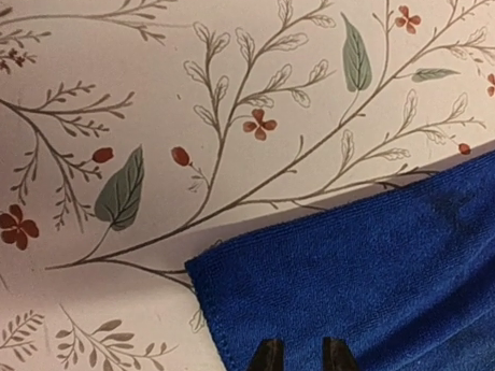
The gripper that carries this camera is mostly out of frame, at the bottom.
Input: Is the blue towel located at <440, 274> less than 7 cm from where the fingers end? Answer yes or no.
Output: No
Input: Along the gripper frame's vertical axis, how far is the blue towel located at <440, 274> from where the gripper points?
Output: 3.0 cm down
